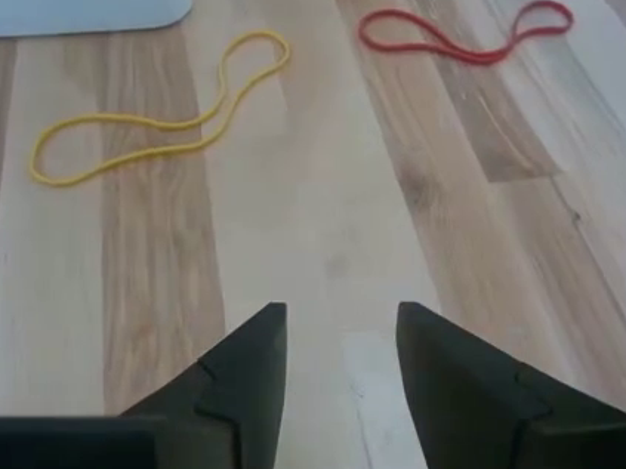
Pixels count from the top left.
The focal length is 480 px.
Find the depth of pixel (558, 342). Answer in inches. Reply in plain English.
The depth is 8 inches.
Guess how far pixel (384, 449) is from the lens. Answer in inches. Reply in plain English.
I'd say 7 inches.
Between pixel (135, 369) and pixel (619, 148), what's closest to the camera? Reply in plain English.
Pixel (135, 369), it seems.
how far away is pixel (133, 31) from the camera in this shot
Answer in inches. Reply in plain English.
It's roughly 10 inches from the lens.
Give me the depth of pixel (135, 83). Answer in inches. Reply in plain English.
Depth: 10 inches.
